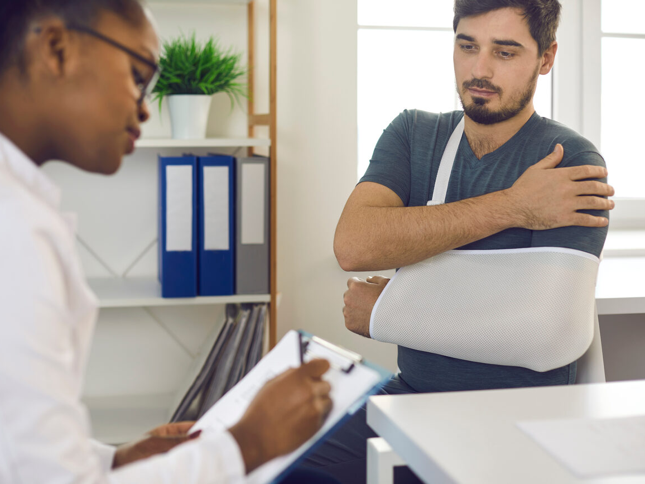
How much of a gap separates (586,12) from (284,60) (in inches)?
40.5

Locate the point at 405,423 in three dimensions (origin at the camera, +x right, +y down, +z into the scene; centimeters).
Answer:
(10, 21, 70)

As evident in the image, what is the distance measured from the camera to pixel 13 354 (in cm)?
43

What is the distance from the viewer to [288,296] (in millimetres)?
1935

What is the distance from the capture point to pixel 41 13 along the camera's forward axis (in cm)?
52

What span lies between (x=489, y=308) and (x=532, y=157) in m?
0.37

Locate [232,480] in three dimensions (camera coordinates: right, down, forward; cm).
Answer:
(-8, 22, 55)

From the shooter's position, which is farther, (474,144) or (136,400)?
(136,400)

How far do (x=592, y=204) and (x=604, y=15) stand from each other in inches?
50.3

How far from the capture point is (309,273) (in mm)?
1929

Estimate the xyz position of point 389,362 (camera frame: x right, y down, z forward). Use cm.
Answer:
(22, 39, 199)

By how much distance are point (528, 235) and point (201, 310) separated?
3.50 ft

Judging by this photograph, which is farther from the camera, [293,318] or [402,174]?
[293,318]

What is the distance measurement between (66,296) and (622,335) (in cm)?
195

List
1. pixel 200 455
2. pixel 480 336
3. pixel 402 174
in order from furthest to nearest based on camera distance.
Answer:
pixel 402 174 → pixel 480 336 → pixel 200 455

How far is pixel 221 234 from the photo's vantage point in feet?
5.14

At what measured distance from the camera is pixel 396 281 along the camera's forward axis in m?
1.13

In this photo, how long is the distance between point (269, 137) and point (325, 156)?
0.33 meters

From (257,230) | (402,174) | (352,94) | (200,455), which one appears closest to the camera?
(200,455)

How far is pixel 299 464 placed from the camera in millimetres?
1099

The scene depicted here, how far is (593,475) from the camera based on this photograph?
1.87ft

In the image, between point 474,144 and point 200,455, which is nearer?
point 200,455

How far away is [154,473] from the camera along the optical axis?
0.52m
